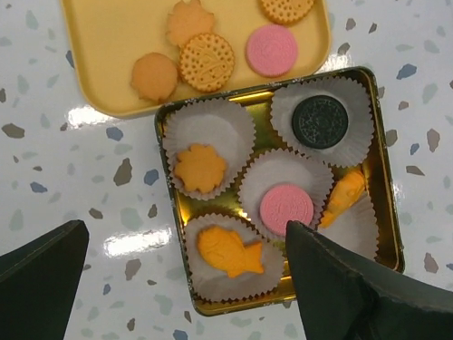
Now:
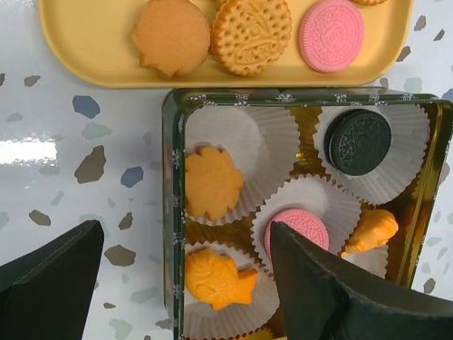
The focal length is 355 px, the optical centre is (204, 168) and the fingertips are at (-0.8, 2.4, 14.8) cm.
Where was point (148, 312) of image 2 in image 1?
[182, 288]
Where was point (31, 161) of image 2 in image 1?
[86, 174]
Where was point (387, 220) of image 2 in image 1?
[351, 174]
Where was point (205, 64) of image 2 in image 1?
[178, 89]
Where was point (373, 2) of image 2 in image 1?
[293, 20]
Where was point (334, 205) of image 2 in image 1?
[318, 178]
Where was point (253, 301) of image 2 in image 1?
[264, 271]
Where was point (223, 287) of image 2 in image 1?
[231, 254]
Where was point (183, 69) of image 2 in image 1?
[164, 94]
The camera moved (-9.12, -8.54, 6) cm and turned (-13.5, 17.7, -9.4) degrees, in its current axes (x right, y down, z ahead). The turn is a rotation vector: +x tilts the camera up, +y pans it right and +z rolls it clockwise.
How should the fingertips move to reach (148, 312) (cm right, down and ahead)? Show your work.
In image 1: (182, 288)
Lens distortion: small
Corrected for the turn = (182, 288) rotated by (13.5, -17.7, 9.4) degrees = (57, 191)
Disparity in y = 191 - 312 = -121 px
Pixels from centre = 191 - 168 = 23 px
Depth = (focal length * move down - pixels from centre * move ahead) / disparity = (355 * (-8.54) - 23 * 6) / (-121) = (-3031.7 - 138) / (-121) = -3169.7 / (-121) = 26.2 cm
Right of the camera = (x - centre x) * depth / focal length = (148 - 204) * 26.2 / 355 = -4.1 cm
Down from the camera = (y - centre y) * depth / focal length = (312 - 168) * 26.2 / 355 = 10.6 cm
Offset = (right, down, depth) - fingertips = (-4.1, 10.6, 26.2) - (-0.8, 2.4, 14.8) = (-3.3, 8.2, 11.4) cm
Between the fingers? no
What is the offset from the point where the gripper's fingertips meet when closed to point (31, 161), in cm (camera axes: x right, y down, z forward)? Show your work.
In image 1: (86, 174)
Lens distortion: small
Corrected for the turn = (86, 174) rotated by (13.5, -17.7, 9.4) degrees = (-53, 48)
Disparity in y = 48 - 161 = -113 px
Pixels from centre = 48 - 168 = -120 px
Depth = (focal length * move down - pixels from centre * move ahead) / disparity = (355 * (-8.54) - (-120) * 6) / (-113) = (-3031.7 - (-720)) / (-113) = -2311.7 / (-113) = 20.5 cm
Right of the camera = (x - centre x) * depth / focal length = (31 - 204) * 20.5 / 355 = -10.0 cm
Down from the camera = (y - centre y) * depth / focal length = (161 - 168) * 20.5 / 355 = -0.4 cm
Offset = (right, down, depth) - fingertips = (-10.0, -0.4, 20.5) - (-0.8, 2.4, 14.8) = (-9.2, -2.8, 5.7) cm
Between the fingers? no
